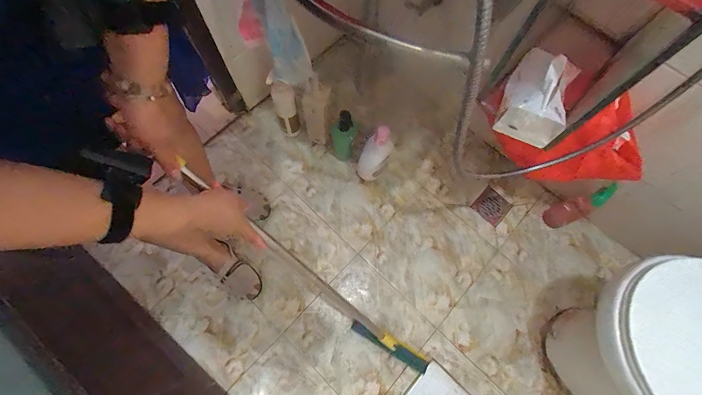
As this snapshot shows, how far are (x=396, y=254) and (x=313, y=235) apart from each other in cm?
25.1

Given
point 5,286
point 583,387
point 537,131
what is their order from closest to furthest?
point 537,131
point 5,286
point 583,387

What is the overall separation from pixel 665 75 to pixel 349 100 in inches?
30.86

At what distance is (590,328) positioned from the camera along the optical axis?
0.867 m

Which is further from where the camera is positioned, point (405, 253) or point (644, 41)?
point (405, 253)

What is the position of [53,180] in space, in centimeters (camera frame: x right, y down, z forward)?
(-27.3, -1.5, 29.8)

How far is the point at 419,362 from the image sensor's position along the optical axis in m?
0.849

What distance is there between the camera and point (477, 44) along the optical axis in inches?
12.76

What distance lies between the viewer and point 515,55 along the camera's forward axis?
0.486m

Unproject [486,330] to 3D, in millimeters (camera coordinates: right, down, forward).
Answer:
(375, 367, 897)

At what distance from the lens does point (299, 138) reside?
102.9cm

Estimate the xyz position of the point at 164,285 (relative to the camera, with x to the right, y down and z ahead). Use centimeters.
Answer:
(-52.4, 24.6, 90.9)

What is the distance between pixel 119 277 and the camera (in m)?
0.900

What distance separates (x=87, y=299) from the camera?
2.389 feet

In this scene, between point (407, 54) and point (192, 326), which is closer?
point (192, 326)

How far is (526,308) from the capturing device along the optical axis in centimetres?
91.8

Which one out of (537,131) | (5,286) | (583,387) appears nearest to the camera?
(537,131)

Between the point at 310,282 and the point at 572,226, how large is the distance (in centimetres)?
81.8

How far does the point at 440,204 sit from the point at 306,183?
1.407 ft

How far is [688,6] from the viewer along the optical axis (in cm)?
30.8

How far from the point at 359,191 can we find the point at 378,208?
3.06 inches

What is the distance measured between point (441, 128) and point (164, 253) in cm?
91.4

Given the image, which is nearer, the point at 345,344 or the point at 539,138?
the point at 539,138
